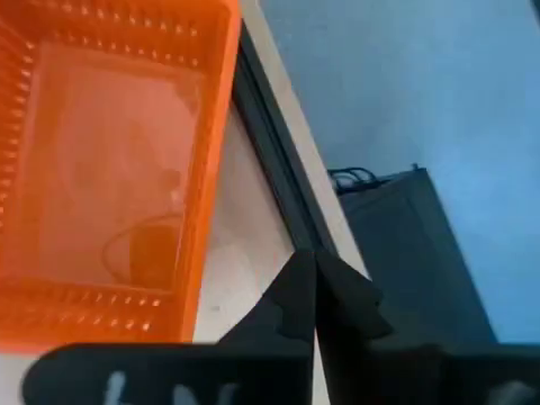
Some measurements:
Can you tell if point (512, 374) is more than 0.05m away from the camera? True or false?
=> False.
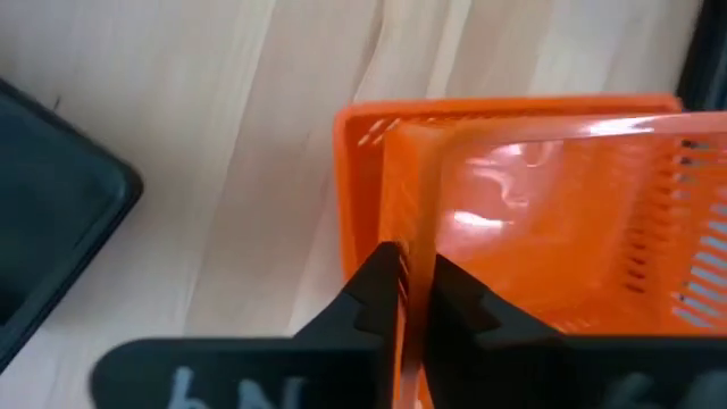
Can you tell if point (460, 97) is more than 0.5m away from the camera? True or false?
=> False.
